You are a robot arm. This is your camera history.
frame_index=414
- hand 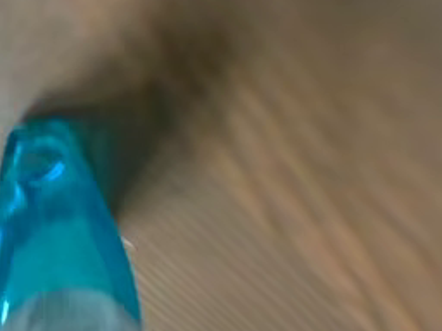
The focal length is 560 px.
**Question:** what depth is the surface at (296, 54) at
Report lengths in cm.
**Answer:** Approximately 27.9 cm.

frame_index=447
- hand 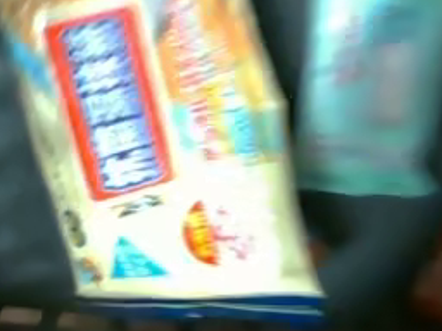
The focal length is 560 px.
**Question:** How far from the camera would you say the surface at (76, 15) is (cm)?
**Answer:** Approximately 23.3 cm.

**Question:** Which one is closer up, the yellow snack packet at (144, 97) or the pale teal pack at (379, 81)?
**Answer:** The yellow snack packet.

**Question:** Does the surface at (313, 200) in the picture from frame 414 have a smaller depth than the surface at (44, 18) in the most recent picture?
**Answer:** No.

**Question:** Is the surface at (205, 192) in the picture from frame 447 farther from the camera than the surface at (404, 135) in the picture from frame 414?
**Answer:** No.

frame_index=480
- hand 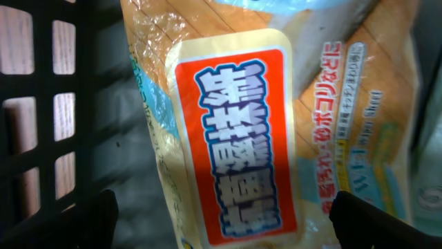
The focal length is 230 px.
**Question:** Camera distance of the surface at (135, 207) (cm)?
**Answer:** Approximately 15.9 cm.

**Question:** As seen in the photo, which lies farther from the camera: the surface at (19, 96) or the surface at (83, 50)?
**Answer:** The surface at (83, 50).

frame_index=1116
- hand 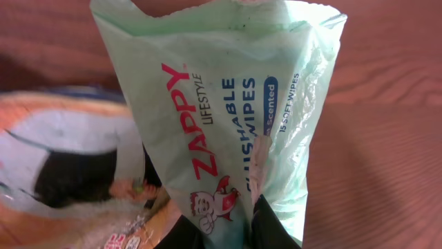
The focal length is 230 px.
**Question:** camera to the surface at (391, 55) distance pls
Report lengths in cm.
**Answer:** Approximately 29.3 cm.

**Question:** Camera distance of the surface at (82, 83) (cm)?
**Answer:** Approximately 13.5 cm.

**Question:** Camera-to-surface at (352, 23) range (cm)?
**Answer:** Approximately 26.5 cm.

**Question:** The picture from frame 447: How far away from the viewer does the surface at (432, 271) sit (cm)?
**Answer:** Approximately 33.5 cm.

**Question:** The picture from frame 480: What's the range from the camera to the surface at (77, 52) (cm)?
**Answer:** Approximately 11.9 cm.

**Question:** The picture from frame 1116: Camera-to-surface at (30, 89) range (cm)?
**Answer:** Approximately 12.3 cm.

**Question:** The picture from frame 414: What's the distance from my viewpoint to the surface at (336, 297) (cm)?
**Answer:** Approximately 31.5 cm.

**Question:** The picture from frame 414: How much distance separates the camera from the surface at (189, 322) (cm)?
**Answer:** Approximately 29.0 cm.

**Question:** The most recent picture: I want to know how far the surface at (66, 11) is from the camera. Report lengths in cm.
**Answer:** Approximately 13.7 cm.

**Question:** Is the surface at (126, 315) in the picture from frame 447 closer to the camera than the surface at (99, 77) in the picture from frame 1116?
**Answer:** No.

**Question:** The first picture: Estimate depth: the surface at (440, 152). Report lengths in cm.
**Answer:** Approximately 31.8 cm.

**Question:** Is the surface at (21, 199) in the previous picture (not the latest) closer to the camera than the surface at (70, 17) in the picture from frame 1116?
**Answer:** Yes.

